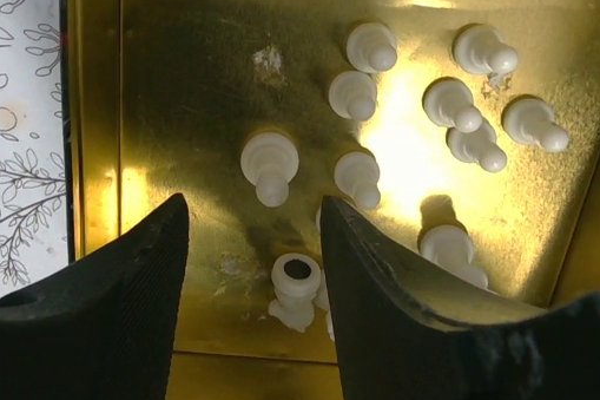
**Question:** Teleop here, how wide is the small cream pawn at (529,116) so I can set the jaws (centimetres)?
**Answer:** Close to 1.5 cm.

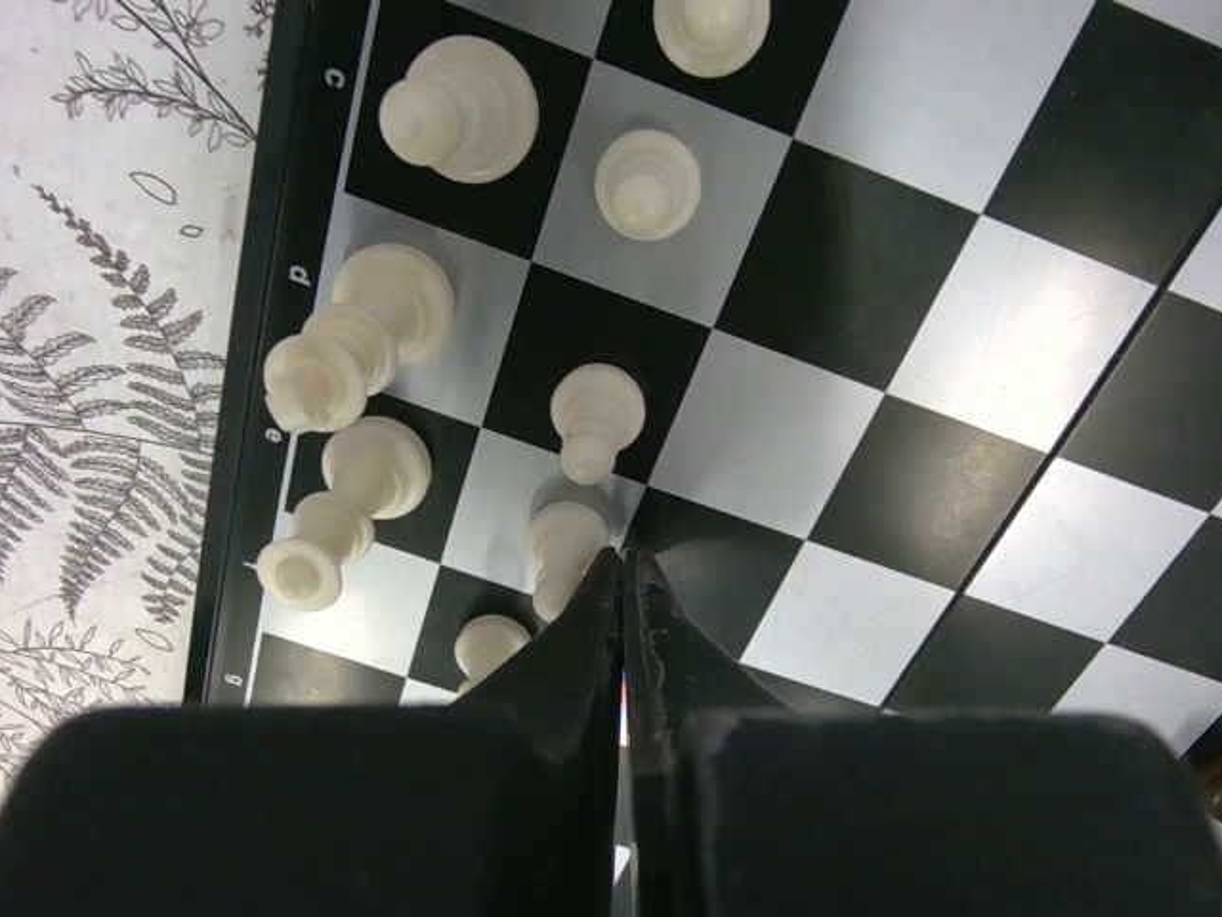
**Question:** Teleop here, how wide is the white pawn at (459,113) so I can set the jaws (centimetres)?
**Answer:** Close to 1.9 cm.

